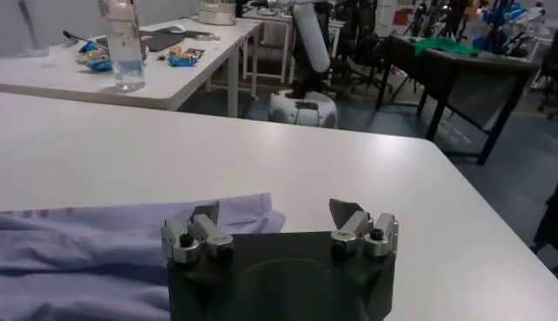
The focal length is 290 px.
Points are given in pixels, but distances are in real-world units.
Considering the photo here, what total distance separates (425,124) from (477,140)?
485 mm

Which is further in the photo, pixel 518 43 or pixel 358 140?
pixel 518 43

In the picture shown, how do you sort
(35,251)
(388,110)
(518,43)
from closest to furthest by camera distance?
(35,251) < (388,110) < (518,43)

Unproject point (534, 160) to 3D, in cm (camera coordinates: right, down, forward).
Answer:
(216.4, -2.4, 245.3)

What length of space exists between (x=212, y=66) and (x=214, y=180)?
0.761 m

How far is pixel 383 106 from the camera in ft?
10.777

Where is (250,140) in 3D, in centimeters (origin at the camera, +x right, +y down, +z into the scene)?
(-5.8, -4.4, 53.5)

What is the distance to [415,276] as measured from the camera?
11.90 inches

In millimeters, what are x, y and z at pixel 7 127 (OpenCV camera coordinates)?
(-471, -62, 492)

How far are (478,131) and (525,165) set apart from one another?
585 mm

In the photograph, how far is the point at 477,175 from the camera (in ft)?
7.063

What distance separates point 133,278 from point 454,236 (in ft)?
1.208

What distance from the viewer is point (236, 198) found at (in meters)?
0.373

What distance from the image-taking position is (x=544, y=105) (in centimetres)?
393.1

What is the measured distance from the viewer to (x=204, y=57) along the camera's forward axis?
3.653 ft

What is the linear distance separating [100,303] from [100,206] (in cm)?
14.4

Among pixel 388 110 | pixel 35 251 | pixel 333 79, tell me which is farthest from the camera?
pixel 333 79

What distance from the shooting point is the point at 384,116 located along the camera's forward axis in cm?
301.5

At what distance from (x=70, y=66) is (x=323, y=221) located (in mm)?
899

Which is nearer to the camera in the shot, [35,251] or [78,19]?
[35,251]

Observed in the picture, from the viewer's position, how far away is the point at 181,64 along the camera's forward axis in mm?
955

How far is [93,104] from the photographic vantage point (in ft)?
2.012

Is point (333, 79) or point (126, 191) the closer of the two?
point (126, 191)
